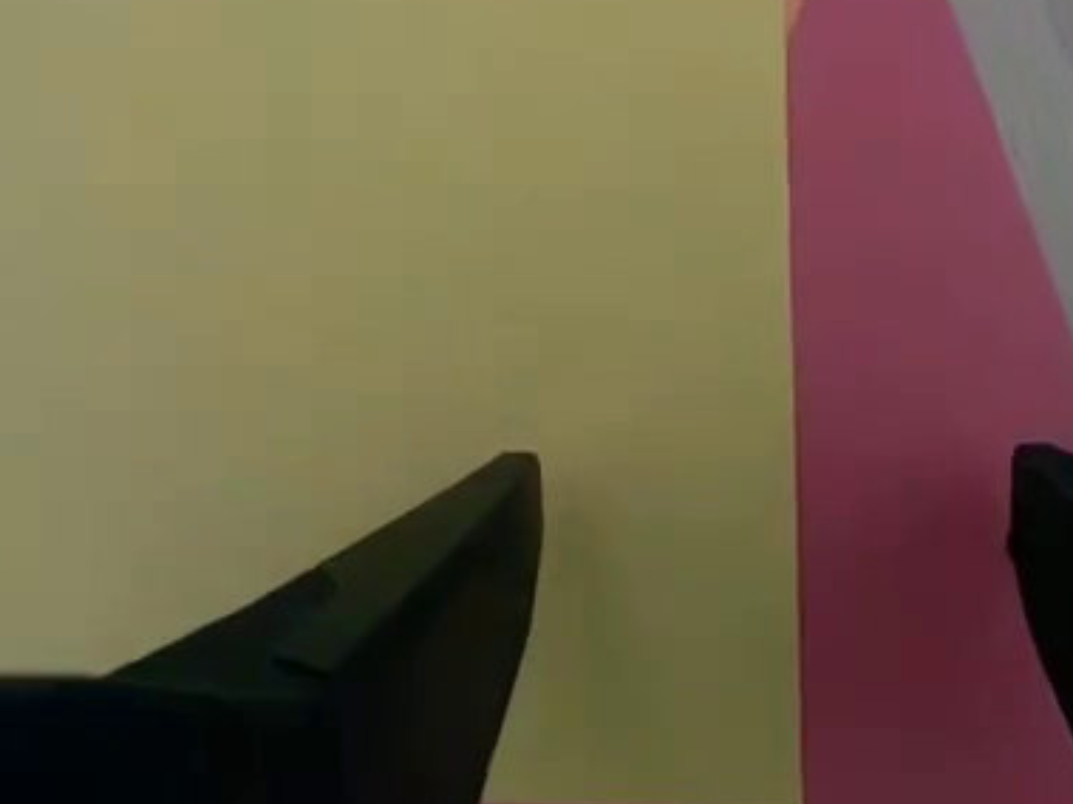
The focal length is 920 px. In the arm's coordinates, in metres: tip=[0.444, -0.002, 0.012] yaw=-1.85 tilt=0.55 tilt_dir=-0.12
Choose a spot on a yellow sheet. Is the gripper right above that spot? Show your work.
Yellow sheet: pixel (281, 151)
Where the gripper would land: (765, 492)
Offset right in the image ≈ -0.069 m
Offset up in the image ≈ 0.048 m
Image right, in the arm's axes = (cos(yaw), sin(yaw)) = (cos(-1.85), sin(-1.85)) = (-0.276, -0.961)
Image up, in the arm's axes = (-sin(yaw), cos(yaw)) = (0.961, -0.276)
Move = offset right × image right + offset up × image up = -0.069 × (-0.276, -0.961) + 0.048 × (0.961, -0.276) = (0.065, 0.053) m
New position = tip + move = (0.444, -0.002) + (0.065, 0.053) = (0.509, 0.051) m
Length of the move = √(0.065² + 0.053²) = 0.084 m
Lined up (within 0.02 m)? 0.084 ≥ 0.02, so no
